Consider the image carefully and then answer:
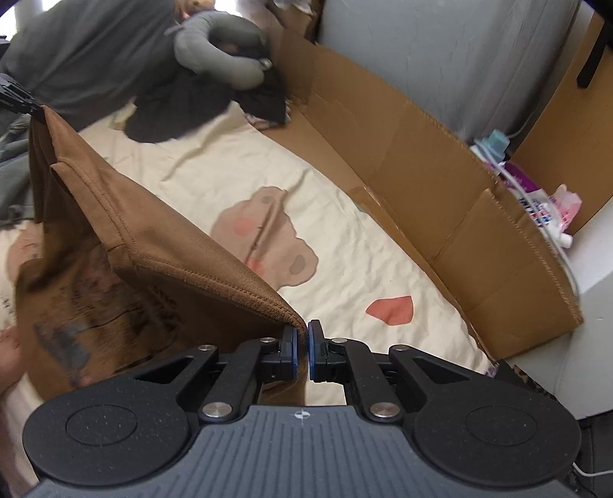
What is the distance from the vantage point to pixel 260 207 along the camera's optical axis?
478 mm

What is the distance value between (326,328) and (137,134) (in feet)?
1.92

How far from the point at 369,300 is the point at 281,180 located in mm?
271

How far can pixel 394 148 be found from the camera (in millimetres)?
510

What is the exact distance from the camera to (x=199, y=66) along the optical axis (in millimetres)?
535

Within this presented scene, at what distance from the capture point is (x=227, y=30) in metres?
0.55

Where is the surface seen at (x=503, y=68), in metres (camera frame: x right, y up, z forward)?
(0.318, 0.310, 0.297)

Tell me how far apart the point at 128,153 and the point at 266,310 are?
58.4 cm

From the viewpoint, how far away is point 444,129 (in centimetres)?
39.3

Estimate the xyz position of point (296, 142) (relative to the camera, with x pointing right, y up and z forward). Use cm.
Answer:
(-2.3, 27.4, 62.4)

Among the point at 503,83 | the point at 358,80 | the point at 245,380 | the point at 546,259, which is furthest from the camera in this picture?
the point at 358,80

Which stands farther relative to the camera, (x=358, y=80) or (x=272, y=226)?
(x=358, y=80)

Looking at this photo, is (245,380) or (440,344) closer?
(245,380)

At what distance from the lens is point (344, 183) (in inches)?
22.55

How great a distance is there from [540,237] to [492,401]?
0.33 metres

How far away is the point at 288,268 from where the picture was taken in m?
0.43

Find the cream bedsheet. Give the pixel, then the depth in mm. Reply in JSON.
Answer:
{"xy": [345, 245], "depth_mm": 471}

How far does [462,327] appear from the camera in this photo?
407mm
